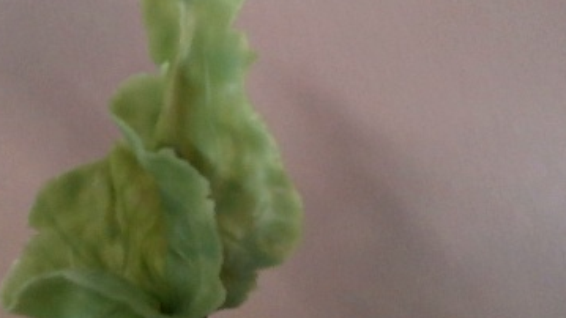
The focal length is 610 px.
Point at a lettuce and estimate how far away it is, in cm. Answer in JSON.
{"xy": [153, 238], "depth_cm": 15.4}
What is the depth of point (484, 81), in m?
0.252
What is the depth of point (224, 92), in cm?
15.0
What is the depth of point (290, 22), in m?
0.262
